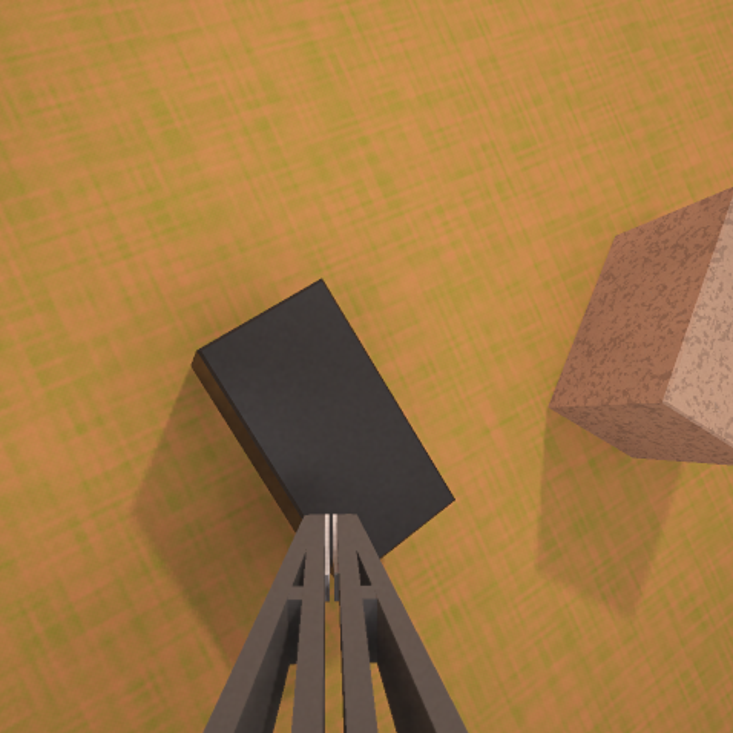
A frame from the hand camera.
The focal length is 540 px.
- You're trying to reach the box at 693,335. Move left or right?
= right
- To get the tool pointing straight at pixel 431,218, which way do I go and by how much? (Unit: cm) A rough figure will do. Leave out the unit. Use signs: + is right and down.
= [4, -7]
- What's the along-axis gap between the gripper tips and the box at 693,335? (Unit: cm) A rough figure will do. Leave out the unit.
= 8
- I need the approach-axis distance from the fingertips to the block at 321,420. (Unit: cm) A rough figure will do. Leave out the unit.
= 5
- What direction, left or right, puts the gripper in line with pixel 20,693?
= left
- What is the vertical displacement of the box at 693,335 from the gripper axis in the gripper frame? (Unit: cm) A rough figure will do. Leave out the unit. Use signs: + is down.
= -3
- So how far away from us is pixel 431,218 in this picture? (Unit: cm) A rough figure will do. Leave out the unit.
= 22
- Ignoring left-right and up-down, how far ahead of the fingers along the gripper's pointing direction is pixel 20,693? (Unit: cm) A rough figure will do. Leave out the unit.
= 4
